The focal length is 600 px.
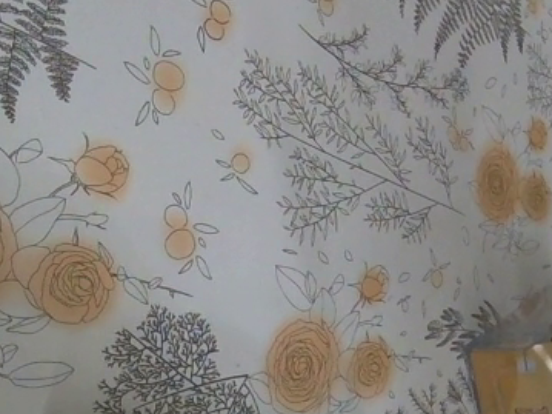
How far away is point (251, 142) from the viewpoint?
9.60 inches

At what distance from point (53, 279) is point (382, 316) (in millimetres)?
158

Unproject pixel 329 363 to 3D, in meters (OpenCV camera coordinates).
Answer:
(0.023, 0.069, 0.260)

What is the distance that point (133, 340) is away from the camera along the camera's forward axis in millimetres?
203

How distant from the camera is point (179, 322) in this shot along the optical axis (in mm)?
216

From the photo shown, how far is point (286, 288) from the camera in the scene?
0.25m

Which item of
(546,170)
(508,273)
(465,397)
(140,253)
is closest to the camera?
(140,253)

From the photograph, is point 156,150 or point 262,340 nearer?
point 156,150

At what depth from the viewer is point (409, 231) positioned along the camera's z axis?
0.30 m

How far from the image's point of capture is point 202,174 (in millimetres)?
227

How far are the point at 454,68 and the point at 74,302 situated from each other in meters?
0.24

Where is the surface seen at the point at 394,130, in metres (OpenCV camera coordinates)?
(0.057, -0.037, 0.300)

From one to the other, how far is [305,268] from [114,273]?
8.7 cm

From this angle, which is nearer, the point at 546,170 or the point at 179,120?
the point at 179,120

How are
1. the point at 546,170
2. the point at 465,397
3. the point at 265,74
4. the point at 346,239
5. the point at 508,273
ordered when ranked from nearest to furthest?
the point at 265,74 < the point at 346,239 < the point at 465,397 < the point at 508,273 < the point at 546,170

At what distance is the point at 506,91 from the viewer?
36.6 cm

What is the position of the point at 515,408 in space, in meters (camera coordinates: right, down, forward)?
(0.128, 0.107, 0.318)

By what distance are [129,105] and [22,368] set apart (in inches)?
3.78

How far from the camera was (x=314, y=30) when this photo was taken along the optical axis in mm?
271

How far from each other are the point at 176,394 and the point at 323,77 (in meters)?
0.15

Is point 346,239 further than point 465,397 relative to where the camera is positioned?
No

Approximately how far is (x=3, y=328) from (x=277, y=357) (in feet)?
0.36

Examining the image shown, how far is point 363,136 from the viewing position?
285mm
